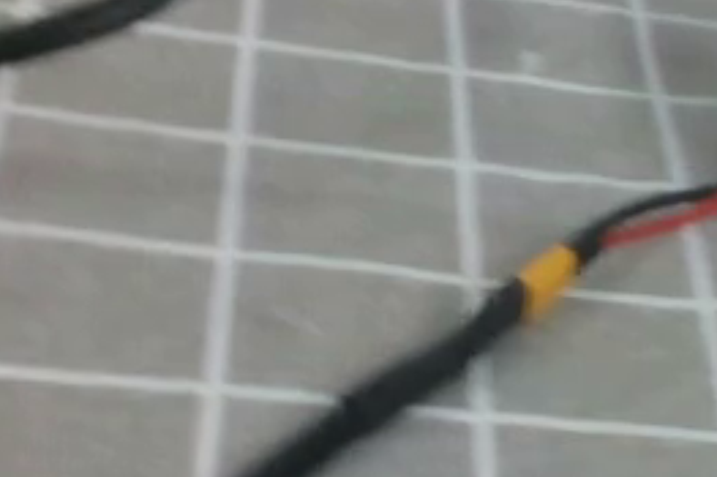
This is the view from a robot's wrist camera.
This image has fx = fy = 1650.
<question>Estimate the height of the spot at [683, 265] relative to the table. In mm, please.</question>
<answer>about 0 mm</answer>
